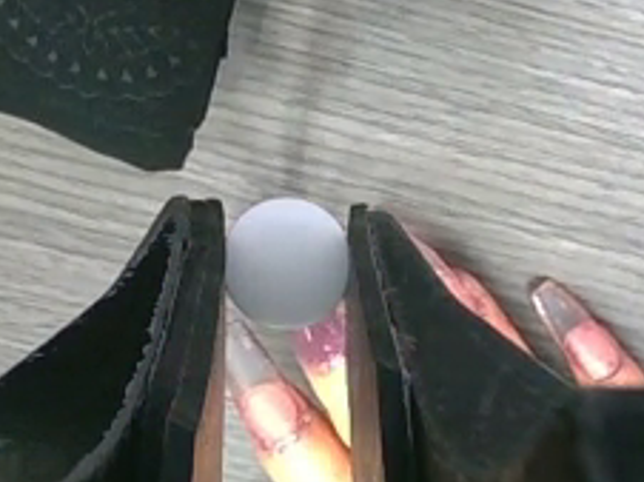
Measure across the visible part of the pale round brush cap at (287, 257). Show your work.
Real size ≈ 1.8 cm
Opposite edges: (287, 198), (287, 332)
Apparent size = 332 - 198 = 134 px
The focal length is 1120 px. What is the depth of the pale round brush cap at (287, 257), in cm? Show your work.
Depth = focal length × real size / apparent size = 1120 × 1.8 / 134 = 15.0 cm
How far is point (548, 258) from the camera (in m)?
0.196
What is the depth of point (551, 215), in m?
0.192
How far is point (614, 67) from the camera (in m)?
0.176
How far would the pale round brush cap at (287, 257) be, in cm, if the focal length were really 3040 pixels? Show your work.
Depth = focal length × real size / apparent size = 3040 × 1.8 / 134 = 40.8 cm
